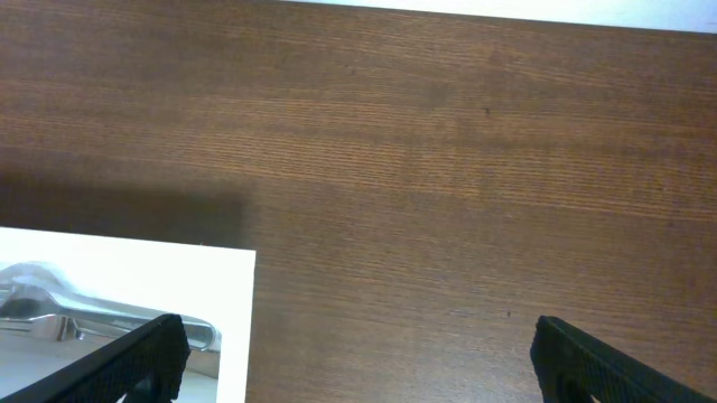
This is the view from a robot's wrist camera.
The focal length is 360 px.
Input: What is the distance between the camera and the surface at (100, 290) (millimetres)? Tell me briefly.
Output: Roughly 290 mm.
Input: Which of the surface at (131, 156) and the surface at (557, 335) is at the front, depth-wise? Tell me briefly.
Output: Closer: the surface at (557, 335)
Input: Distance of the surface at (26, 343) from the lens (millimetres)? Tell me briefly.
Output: 289 mm, roughly.
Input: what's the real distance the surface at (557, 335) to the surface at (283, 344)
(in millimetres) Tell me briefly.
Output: It's about 238 mm.
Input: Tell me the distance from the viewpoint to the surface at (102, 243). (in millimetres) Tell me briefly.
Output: The surface at (102, 243) sits about 245 mm away.
